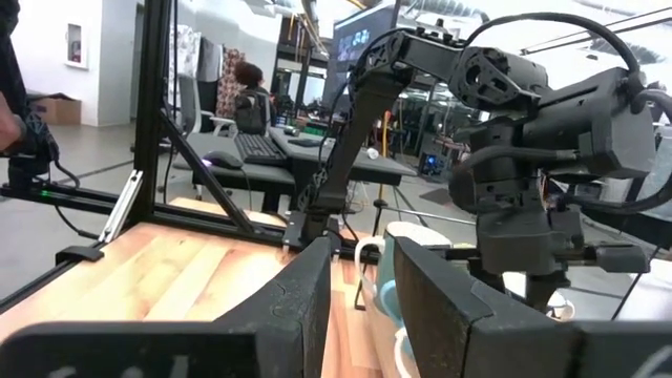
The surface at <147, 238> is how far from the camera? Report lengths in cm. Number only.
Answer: 62.9
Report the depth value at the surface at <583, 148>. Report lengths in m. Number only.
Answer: 0.250
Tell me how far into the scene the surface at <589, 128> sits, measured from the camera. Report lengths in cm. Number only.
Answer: 24.9
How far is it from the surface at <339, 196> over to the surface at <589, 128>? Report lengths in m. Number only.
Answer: 0.490
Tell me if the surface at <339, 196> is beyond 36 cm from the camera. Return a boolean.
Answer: true
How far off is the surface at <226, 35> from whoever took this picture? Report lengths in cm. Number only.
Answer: 501.0
